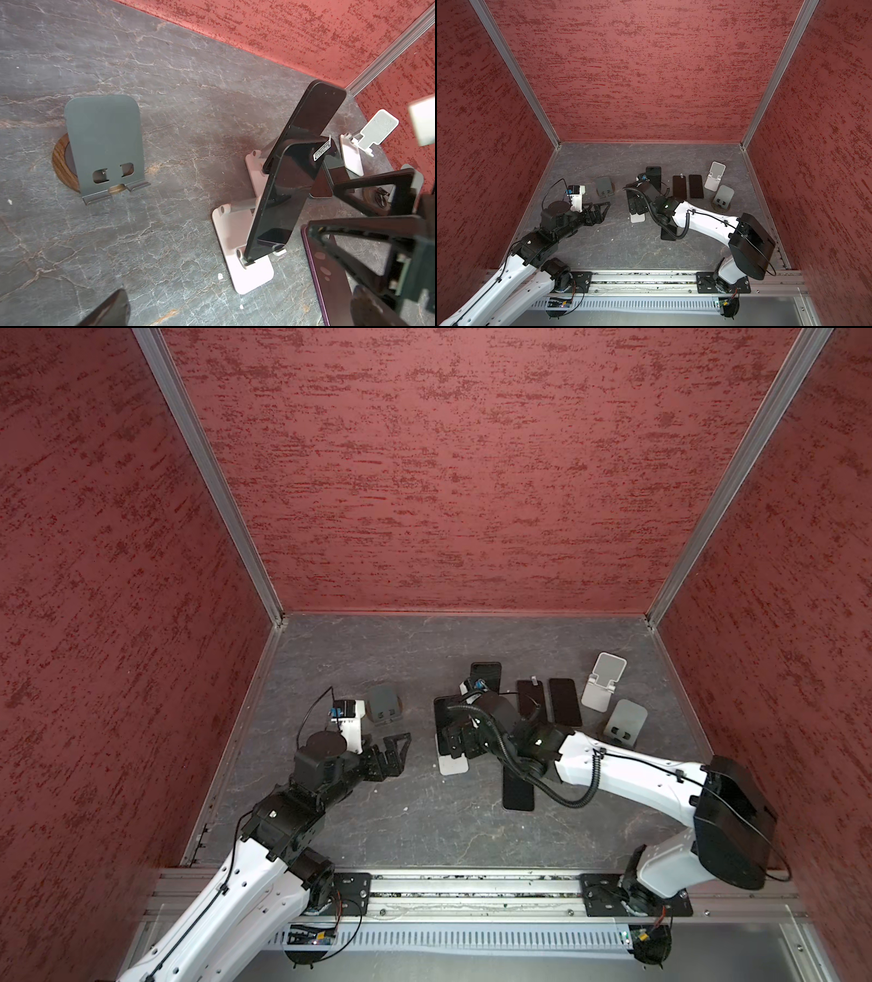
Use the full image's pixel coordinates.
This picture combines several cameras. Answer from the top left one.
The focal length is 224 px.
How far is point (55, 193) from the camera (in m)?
0.243
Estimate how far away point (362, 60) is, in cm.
76.8
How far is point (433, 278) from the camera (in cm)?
14.7
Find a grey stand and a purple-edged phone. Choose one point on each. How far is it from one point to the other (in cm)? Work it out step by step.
Grey stand: at (103, 140), depth ~ 23.2 cm
Purple-edged phone: at (330, 284), depth ~ 35.7 cm
Gap in the image plane ~ 34.8 cm
Depth gap = 35.7 - 23.2 = 12.5 cm
Straight-line distance = sqrt(gap in the image plane**2 + depth gap**2) = sqrt(34.8**2 + 12.5**2) = 37.0 cm
